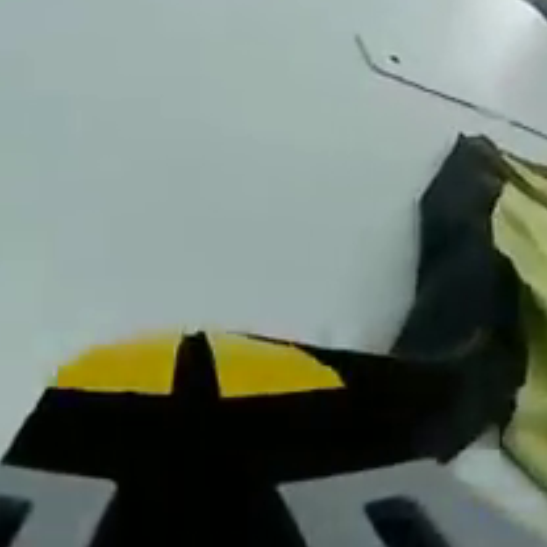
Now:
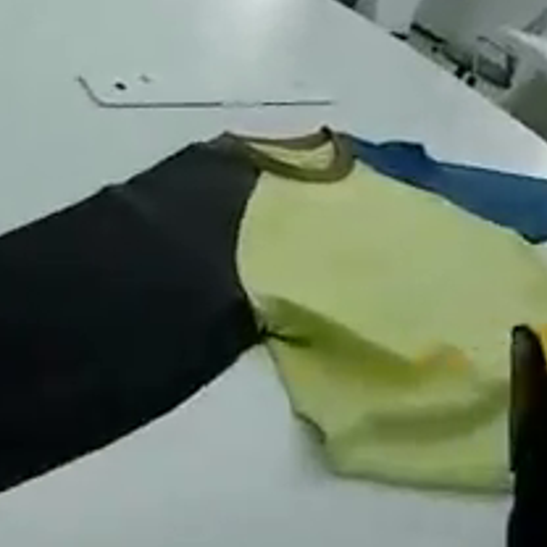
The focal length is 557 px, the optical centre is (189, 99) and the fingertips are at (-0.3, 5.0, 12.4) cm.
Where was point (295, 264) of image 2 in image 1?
[524, 268]
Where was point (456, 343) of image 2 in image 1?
out of view
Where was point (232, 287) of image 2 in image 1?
[476, 263]
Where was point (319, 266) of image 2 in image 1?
[542, 278]
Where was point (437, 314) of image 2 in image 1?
out of view
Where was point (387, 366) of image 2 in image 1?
out of view
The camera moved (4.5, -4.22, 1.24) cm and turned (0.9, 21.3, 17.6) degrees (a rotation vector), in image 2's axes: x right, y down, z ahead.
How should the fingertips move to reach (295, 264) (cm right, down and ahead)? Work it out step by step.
Same point in image 1: (524, 268)
Lens distortion: significant, but it mostly cancels in the depth
With the camera's turn undone = (524, 268) rotated by (-0.9, -21.3, -17.6) degrees = (318, 188)
Parallax in y = 188 - 264 = -76 px
Pixels from centre = 188 - 99 = 89 px
Depth = (focal length · move down - pixels from centre · move ahead) / parallax = (557 · (-4.22) - 89 · 1.24) / (-76) = (-2350.54 - 110.36) / (-76) = -2460.9 / (-76) = 32.4 cm
Right of the camera ≈ 6.5 cm
Down from the camera ≈ 10.0 cm
From the fingertips = (right, down, depth) - fingertips = (6.5, 10.0, 32.4) - (-0.3, 5.0, 12.4) = (6.8, 5.0, 20.0) cm
Is that point where the fingertips would close? no
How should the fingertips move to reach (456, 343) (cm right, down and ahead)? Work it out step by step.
Same point in image 1: out of view, so can't triangulate
Depth ≈ 27.0 cm
Right of the camera ≈ 15.3 cm
Down from the camera ≈ 14.0 cm
From the fingertips = (right, down, depth) - fingertips = (15.3, 14.0, 27.0) - (-0.3, 5.0, 12.4) = (15.6, 9.0, 14.6) cm
Is that point where the fingertips would close? no
